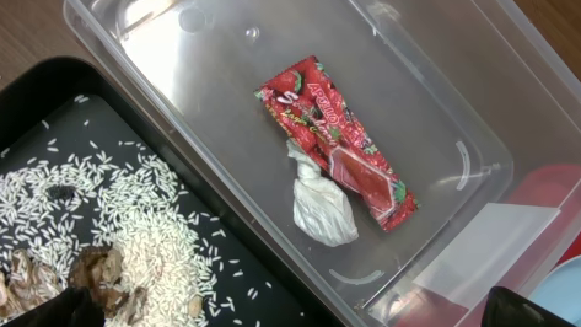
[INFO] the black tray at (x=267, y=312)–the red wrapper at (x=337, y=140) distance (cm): 13.0
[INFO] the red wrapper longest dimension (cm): 13.6
